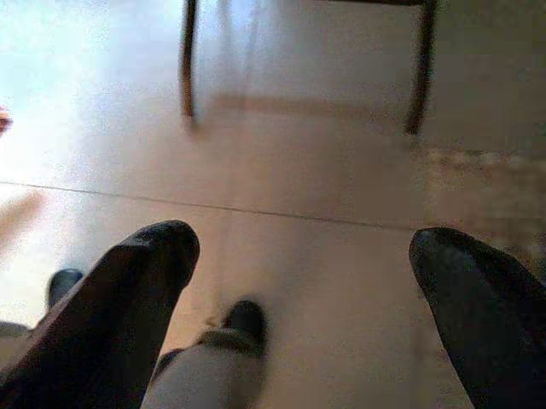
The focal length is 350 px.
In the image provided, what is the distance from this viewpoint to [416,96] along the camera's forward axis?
1.870ft

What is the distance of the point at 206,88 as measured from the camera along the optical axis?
26.15 inches

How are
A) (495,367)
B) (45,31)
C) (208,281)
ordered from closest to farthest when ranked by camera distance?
(495,367)
(208,281)
(45,31)

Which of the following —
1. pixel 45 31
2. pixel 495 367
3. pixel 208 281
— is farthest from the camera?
pixel 45 31

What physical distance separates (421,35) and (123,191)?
576 millimetres

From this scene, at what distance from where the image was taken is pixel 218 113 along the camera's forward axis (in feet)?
2.152

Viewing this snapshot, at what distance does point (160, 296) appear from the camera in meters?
0.079

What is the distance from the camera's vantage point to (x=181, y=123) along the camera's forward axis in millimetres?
656

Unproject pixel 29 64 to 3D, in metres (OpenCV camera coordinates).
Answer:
(-0.487, -0.274, 0.694)

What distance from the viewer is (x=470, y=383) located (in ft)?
0.244

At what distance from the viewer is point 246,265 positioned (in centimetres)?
61.4

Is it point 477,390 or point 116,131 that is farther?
point 116,131

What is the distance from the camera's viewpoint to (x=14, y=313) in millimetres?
619

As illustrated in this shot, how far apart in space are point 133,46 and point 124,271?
73.8cm

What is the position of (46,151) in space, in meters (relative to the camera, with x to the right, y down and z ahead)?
(-0.433, -0.095, 0.662)

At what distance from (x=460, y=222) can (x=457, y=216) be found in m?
0.011

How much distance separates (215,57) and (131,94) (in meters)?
0.177

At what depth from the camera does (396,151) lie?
63.5cm

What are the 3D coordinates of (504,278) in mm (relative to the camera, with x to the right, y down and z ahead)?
(47, 16, 69)

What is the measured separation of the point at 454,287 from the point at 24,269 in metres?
0.747

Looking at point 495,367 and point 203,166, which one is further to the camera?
point 203,166

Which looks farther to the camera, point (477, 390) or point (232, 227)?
point (232, 227)

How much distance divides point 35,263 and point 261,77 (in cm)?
54.3
